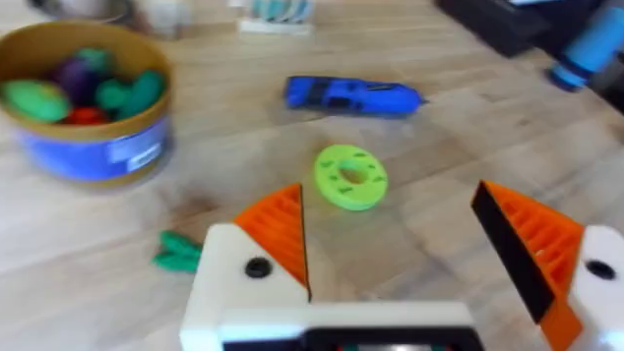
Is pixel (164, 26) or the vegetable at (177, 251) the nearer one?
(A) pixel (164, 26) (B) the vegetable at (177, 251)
B

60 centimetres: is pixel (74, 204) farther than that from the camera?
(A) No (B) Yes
A

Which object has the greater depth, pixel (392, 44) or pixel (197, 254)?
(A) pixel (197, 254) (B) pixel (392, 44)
B

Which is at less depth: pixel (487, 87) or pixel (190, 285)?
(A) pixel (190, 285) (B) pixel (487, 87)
A

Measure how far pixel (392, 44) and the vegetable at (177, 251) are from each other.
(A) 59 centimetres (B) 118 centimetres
A

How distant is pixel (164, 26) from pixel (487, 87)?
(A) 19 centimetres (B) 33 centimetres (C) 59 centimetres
C

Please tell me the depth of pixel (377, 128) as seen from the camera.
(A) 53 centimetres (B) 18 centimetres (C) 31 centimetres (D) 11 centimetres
A

